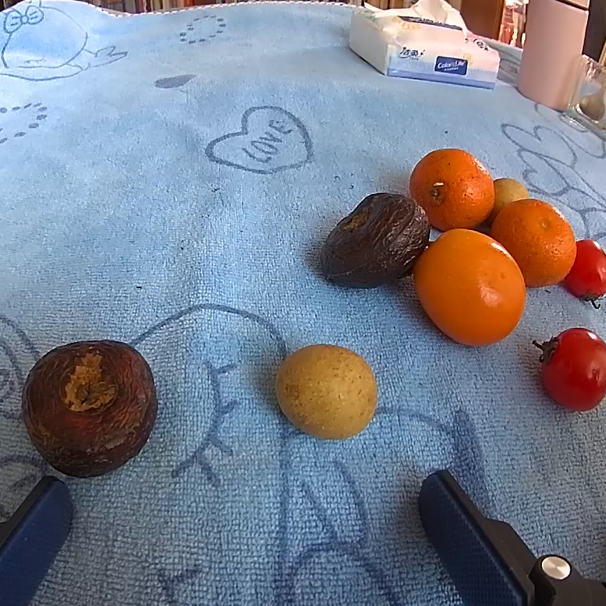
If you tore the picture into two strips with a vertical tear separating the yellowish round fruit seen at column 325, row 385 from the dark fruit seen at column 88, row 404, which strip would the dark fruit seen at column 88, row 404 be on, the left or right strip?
left
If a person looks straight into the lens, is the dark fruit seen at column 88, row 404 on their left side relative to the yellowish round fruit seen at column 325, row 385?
no
